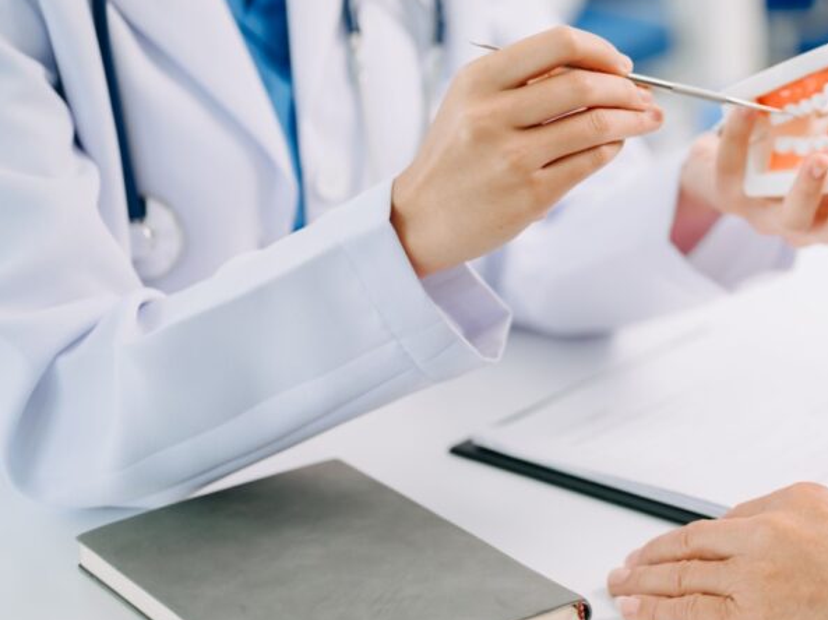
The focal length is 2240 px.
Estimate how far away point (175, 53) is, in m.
1.147
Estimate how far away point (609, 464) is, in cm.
106.0
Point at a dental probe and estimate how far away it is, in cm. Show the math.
Pixel: (680, 90)
Edge pixels: (471, 43), (785, 112)
Apparent size = √((785 − 471)² + (112 − 43)²) = 321 px
True size ≈ 14.7 cm
Depth = focal length × true size / apparent size = 2240 × 14.7 / 321 = 102.6 cm
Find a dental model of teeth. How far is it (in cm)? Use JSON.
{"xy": [818, 117], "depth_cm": 109.0}
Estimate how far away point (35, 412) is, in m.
1.035
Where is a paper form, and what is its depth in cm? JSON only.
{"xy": [795, 430], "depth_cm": 108.8}
